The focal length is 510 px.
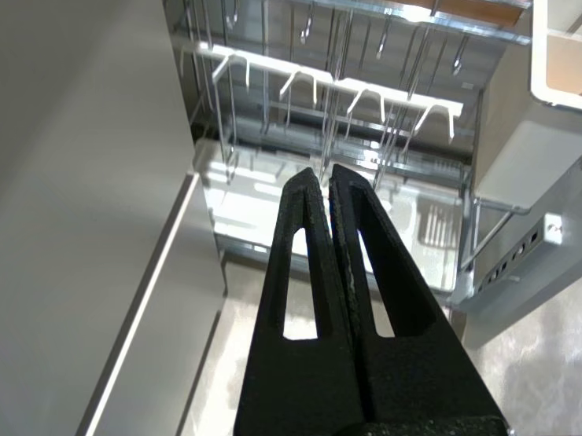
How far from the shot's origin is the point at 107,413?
392 millimetres

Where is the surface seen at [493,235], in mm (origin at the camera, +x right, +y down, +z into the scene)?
(255, 23, 667)

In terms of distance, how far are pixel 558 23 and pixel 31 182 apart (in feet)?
1.465

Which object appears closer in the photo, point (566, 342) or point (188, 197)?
point (188, 197)

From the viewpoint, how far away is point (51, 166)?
239 mm

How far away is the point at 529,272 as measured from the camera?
0.582 m

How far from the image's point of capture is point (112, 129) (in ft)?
0.963

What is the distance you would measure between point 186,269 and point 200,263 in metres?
0.060

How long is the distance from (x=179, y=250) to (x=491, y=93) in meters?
0.349

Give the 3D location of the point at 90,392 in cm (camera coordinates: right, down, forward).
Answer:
(-14.3, 12.3, 36.0)

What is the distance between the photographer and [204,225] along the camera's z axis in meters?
0.583

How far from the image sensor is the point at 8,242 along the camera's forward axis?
221 mm

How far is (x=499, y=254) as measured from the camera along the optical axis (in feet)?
2.123

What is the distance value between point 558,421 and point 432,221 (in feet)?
1.262

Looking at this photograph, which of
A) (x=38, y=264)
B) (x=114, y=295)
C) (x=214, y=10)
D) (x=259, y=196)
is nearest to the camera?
(x=38, y=264)

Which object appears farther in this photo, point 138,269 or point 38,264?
point 138,269

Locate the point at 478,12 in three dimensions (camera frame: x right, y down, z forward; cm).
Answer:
(15.7, -17.6, 44.0)

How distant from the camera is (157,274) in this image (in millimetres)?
437

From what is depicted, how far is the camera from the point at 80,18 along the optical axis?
0.767 ft

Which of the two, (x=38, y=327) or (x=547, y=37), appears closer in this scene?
(x=38, y=327)

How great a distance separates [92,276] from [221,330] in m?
0.565

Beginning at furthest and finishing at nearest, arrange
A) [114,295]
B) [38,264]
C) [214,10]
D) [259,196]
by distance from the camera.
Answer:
1. [259,196]
2. [214,10]
3. [114,295]
4. [38,264]

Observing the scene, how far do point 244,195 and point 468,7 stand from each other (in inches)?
16.79
